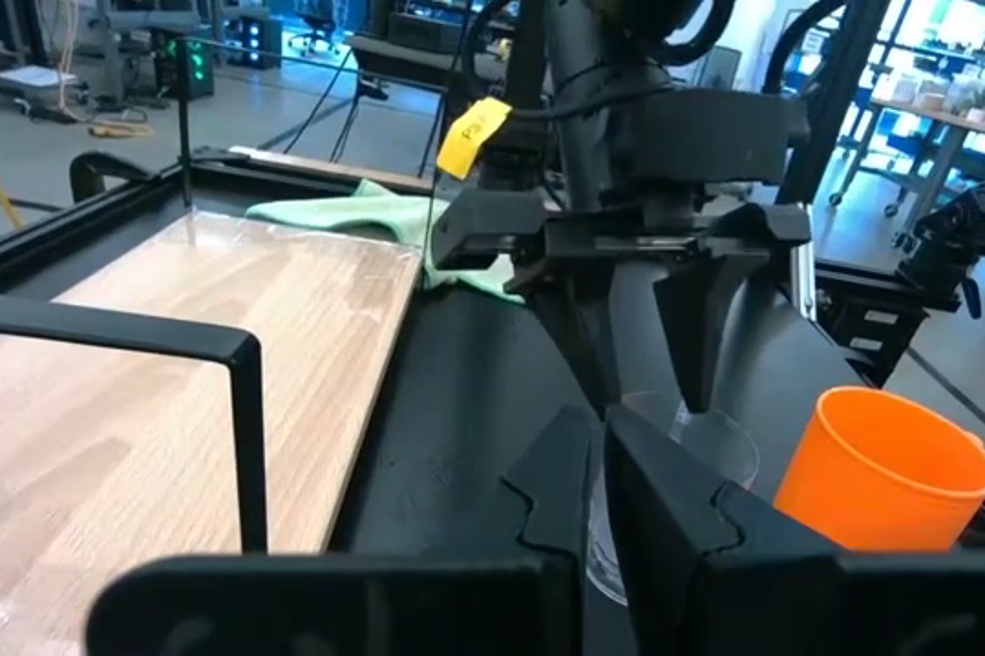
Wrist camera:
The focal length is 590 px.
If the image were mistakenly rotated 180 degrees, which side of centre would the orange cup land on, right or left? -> left
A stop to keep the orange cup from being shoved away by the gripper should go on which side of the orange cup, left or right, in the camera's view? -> right
